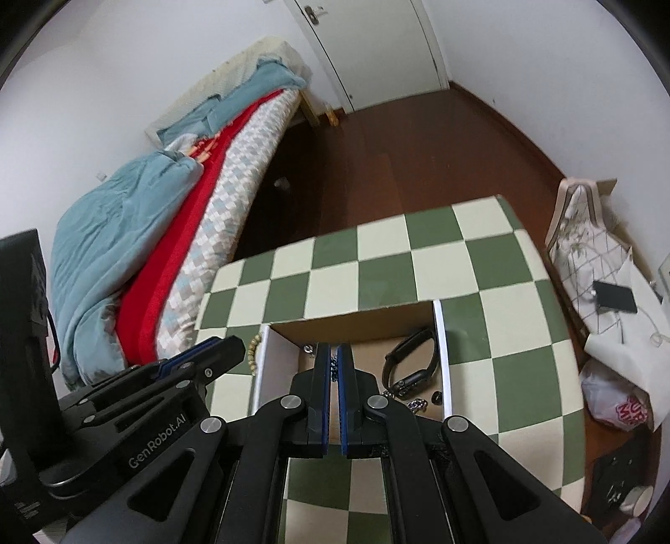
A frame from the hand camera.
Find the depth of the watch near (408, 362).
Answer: The watch near (408, 362) sits about 0.259m away.
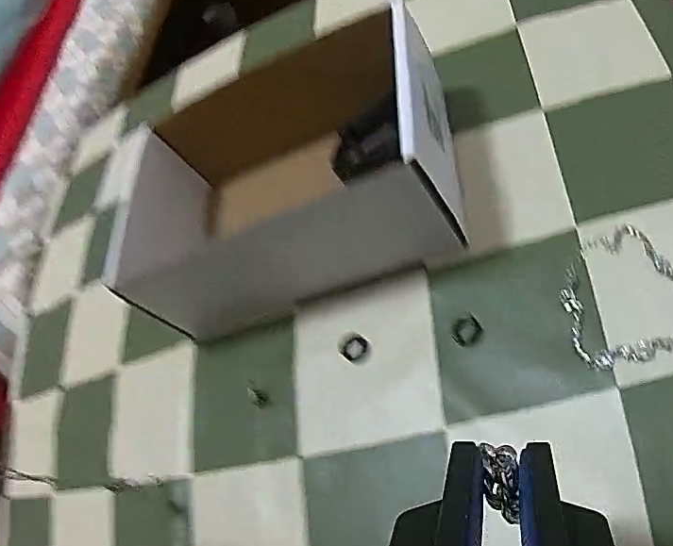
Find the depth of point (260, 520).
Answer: Point (260, 520) sits about 0.269m away.
